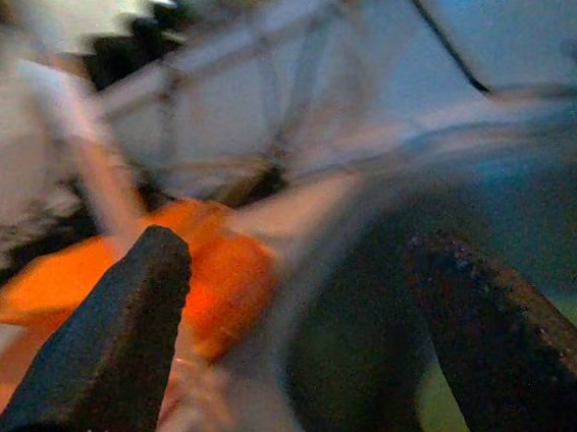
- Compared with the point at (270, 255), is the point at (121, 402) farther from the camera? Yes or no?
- No
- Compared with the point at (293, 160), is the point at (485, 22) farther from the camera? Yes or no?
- No
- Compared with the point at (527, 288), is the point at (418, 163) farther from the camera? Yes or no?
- Yes
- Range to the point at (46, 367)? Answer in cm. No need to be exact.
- The camera sees the point at (46, 367) at a depth of 6 cm.
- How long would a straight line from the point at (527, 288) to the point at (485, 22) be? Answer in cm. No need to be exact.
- The straight-line distance between the point at (527, 288) and the point at (485, 22) is 45 cm.
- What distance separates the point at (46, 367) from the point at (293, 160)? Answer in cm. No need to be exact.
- The point at (46, 367) and the point at (293, 160) are 56 cm apart.
